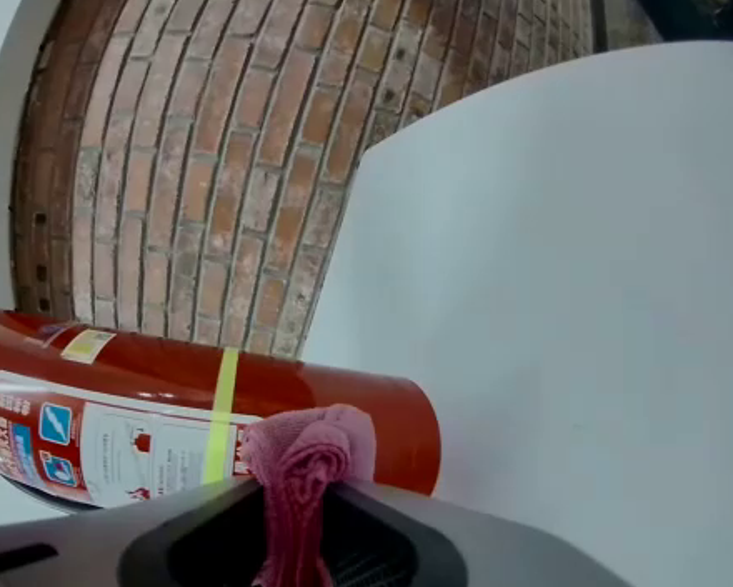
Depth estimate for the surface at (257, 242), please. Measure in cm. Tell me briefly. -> Depth: 45.4 cm.
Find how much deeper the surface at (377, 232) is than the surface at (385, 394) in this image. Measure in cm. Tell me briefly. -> About 18.0 cm further away.
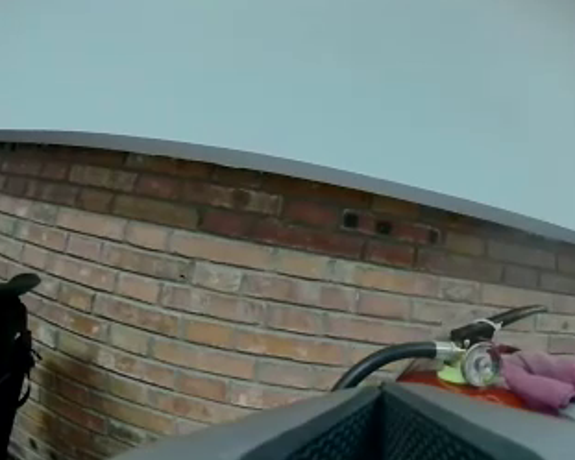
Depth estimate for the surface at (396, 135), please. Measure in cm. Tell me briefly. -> Depth: 47.5 cm.
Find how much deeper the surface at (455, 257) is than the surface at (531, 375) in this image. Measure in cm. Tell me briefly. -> About 40.6 cm further away.
